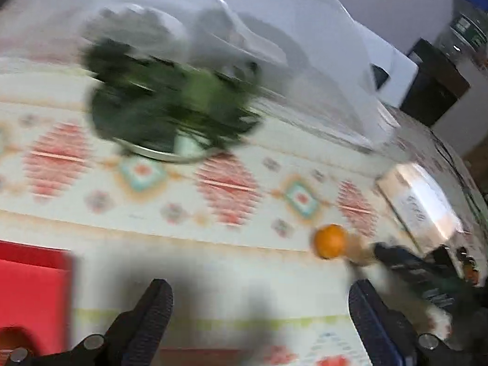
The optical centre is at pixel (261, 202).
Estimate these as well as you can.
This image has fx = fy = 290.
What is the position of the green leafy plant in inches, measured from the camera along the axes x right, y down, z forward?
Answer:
(-4.2, -3.7, 9.1)
